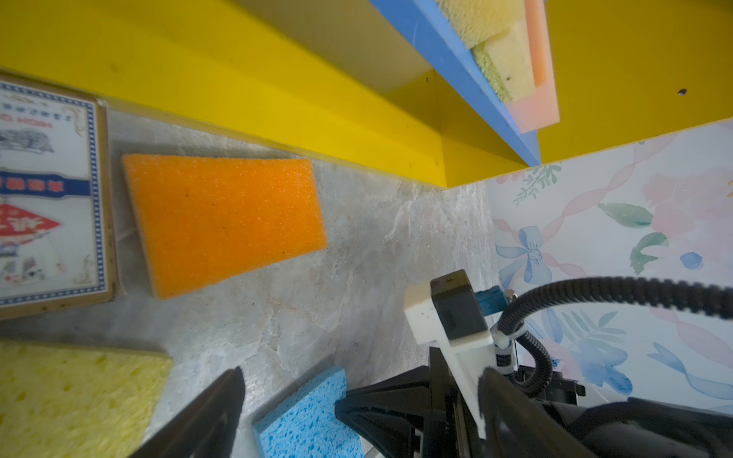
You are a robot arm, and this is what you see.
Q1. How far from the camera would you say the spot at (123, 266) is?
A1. 13.4 centimeters.

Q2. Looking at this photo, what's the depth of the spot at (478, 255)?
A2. 55.8 centimeters.

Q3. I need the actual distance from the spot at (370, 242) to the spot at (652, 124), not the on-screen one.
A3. 33.3 centimeters.

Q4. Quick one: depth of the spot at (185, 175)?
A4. 14.3 centimeters.

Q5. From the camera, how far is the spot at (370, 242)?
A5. 28.5 centimeters.

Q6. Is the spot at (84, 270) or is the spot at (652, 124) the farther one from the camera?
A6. The spot at (652, 124).

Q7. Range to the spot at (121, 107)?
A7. 13.7 centimeters.

